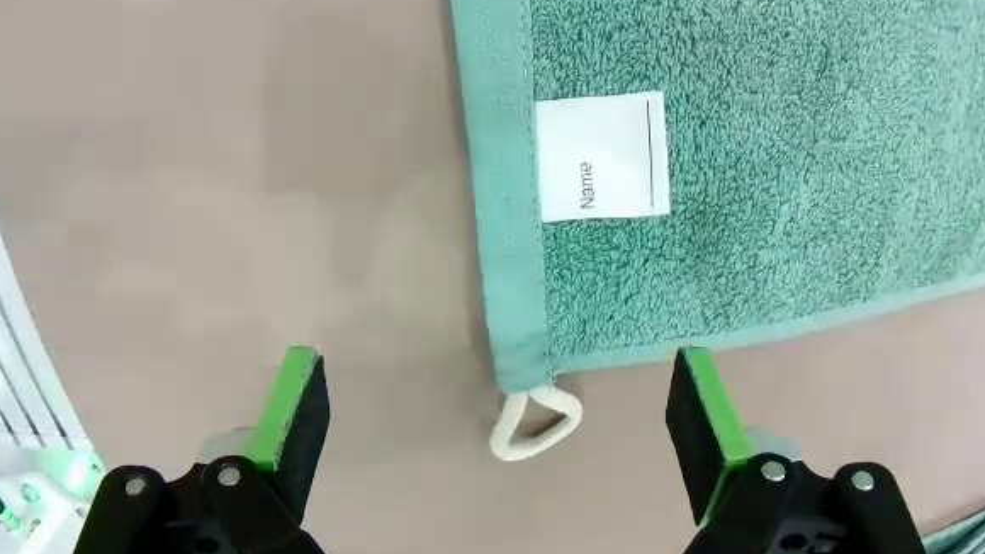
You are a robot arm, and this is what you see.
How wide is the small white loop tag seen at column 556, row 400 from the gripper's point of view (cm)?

About 2.8 centimetres.

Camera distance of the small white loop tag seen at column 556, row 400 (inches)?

Roughly 7.0 inches from the viewpoint.

